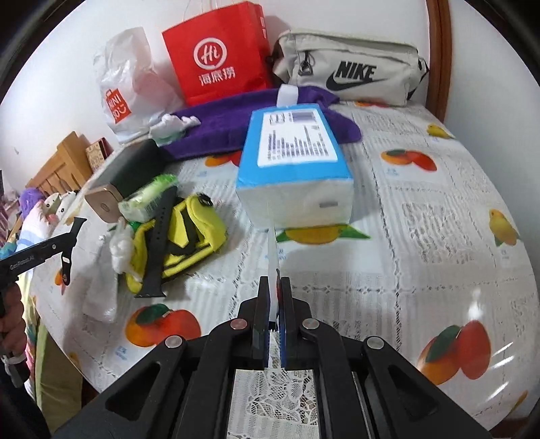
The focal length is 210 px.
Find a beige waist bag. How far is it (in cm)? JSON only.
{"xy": [347, 68], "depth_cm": 31.7}
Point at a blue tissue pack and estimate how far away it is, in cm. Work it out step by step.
Position in the image: (293, 168)
Edges: (237, 172), (346, 161)
Apparent span = sqrt((346 - 237)**2 + (172 - 161)**2) = 110 px
True span ~ 8.5 cm
Depth = focal length * true span / apparent span = 210 * 8.5 / 110 = 16.2 cm
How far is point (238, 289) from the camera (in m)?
0.156
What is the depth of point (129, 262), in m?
0.143
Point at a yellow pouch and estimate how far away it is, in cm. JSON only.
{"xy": [199, 232], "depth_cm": 17.2}
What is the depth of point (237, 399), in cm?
10.4
